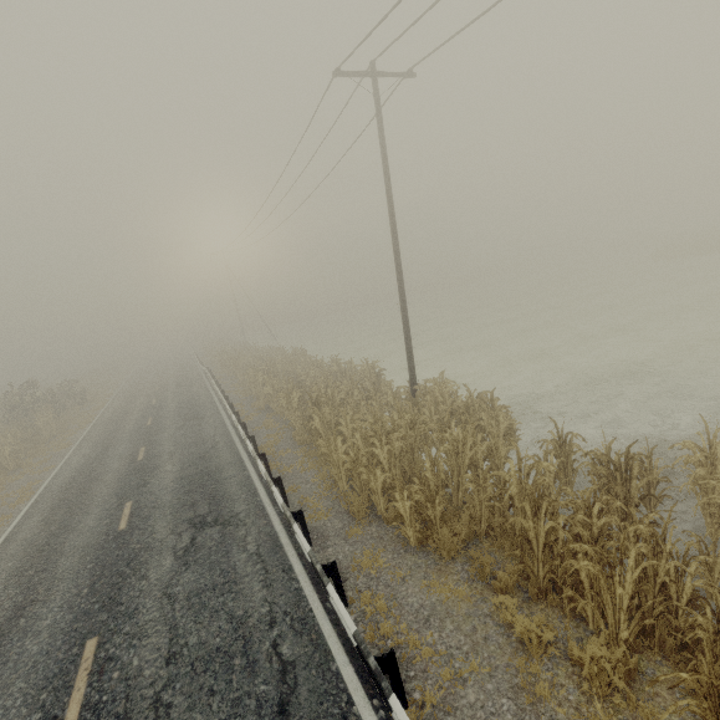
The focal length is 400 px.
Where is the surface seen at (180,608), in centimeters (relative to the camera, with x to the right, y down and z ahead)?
(-331, 461, 745)

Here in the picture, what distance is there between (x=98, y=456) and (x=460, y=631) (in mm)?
17834

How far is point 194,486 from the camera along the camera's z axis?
12606 mm

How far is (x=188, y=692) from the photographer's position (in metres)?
5.77

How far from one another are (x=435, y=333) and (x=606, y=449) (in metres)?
27.4

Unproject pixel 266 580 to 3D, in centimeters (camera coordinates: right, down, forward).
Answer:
(-181, 428, 777)

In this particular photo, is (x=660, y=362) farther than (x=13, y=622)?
Yes

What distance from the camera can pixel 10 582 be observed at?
973 cm

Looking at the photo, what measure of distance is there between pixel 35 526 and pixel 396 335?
30315 millimetres

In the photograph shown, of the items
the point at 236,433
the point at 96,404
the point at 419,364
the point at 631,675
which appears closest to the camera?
the point at 631,675

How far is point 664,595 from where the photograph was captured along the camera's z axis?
540 cm

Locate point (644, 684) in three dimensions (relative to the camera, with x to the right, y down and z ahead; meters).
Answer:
(3.44, 3.93, 4.73)

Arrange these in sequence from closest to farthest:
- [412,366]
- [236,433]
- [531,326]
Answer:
[412,366], [236,433], [531,326]

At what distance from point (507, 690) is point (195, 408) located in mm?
21327

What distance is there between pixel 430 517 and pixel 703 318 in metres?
22.3

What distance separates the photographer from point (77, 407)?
102 feet

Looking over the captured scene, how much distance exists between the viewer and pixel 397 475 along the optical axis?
9880mm

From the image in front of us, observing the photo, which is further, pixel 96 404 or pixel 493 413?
pixel 96 404

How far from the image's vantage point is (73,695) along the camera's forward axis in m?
6.14

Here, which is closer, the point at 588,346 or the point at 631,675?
the point at 631,675

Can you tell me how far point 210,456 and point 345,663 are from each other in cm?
1064

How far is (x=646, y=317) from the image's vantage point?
23948 mm
